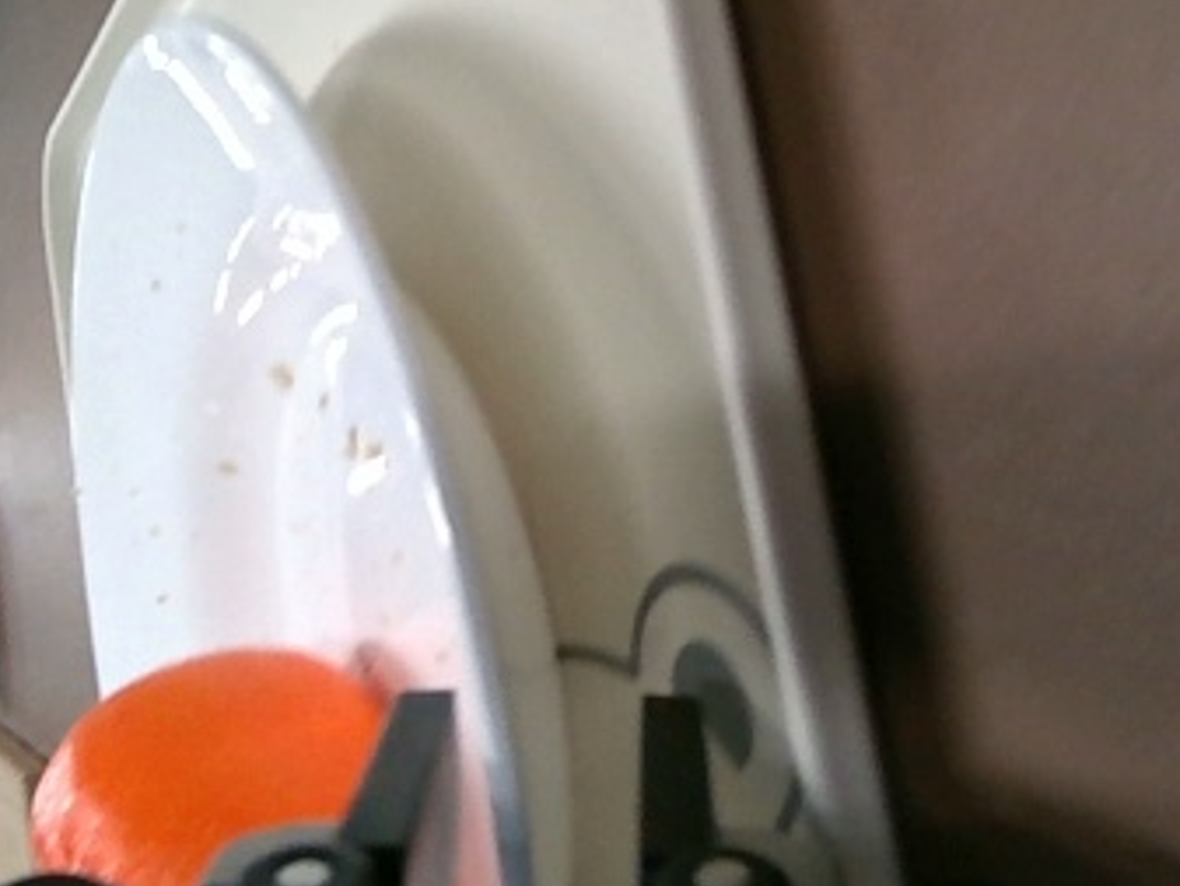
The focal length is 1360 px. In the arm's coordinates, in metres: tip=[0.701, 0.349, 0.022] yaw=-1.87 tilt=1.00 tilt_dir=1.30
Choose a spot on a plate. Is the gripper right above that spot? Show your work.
Plate: pixel (292, 481)
Where the gripper would land: (549, 778)
Offset right in the image: about -0.120 m
Offset up in the image: about 0.007 m
Image right, in the arm's axes = (cos(yaw), sin(yaw)) = (cos(-1.87), sin(-1.87)) = (-0.295, -0.956)
Image up, in the arm's axes = (-sin(yaw), cos(yaw)) = (0.956, -0.295)
Move = offset right * image right + offset up * image up = -0.120 * (-0.295, -0.956) + 0.007 * (0.956, -0.295) = (0.042, 0.113) m
New position = tip + move = (0.701, 0.349) + (0.042, 0.113) = (0.743, 0.462) m
Distance to move = sqrt(0.042^2 + 0.113^2) = 0.121 m
Lined up (within 0.02 m)? 0.121 >= 0.02, so no
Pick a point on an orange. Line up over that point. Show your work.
Orange: pixel (229, 744)
Where the gripper would land: (549, 778)
Offset right in the image: about -0.066 m
Offset up in the image: about -0.017 m, ignoring height (the point only appears above the landing spot because of the viewpoint)
Image right, in the arm's axes = (cos(yaw), sin(yaw)) = (cos(-1.87), sin(-1.87)) = (-0.295, -0.956)
Image up, in the arm's axes = (-sin(yaw), cos(yaw)) = (0.956, -0.295)
Move = offset right * image right + offset up * image up = -0.066 * (-0.295, -0.956) + (-0.017) * (0.956, -0.295) = (0.003, 0.068) m
New position = tip + move = (0.701, 0.349) + (0.003, 0.068) = (0.704, 0.417) m
Distance to move = sqrt(0.003^2 + 0.068^2) = 0.068 m
Lined up already (within 0.02 m)? 0.068 >= 0.02, so no
